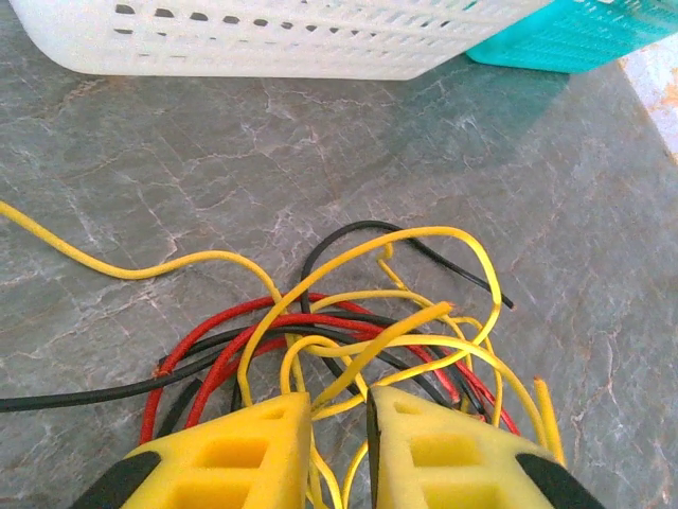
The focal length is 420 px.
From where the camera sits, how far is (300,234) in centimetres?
17.8

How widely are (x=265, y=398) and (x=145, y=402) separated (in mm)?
39

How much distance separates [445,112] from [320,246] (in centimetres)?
14.9

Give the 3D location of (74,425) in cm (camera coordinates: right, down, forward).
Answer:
(-7.3, 4.8, 11.6)

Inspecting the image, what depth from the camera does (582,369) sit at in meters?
0.246

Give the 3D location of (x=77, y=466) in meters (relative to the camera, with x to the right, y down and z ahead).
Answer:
(-0.071, 0.058, 0.114)

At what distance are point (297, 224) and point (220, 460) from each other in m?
0.118

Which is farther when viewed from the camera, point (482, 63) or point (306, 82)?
point (482, 63)

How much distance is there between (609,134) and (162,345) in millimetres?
449

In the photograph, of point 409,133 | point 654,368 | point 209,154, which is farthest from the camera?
point 654,368

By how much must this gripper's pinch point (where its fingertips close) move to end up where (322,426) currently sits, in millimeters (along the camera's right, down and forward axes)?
(-5, 28, 59)

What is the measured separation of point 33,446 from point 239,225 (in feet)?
0.308

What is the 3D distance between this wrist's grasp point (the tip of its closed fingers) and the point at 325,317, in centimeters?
5.6

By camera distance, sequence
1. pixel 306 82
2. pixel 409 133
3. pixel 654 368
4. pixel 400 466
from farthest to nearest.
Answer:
pixel 654 368, pixel 409 133, pixel 306 82, pixel 400 466

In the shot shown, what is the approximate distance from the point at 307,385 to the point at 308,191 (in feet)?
0.276

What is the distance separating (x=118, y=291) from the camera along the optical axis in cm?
13.4

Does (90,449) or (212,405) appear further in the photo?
(212,405)

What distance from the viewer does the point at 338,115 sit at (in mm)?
217

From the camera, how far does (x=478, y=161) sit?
10.54 inches

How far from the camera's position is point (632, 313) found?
30.2 centimetres

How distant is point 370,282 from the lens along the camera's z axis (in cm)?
18.8

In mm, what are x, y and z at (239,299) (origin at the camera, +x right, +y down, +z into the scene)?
(-35, 16, 154)

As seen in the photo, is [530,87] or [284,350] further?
[530,87]

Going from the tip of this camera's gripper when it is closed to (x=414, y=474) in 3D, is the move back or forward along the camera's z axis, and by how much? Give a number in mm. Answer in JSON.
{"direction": "back", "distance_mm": 35}

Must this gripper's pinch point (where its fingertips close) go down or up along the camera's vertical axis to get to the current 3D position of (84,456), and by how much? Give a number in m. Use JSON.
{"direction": "down", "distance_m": 0.021}

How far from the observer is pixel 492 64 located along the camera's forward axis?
1.030 feet

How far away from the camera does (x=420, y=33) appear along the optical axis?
0.592 feet
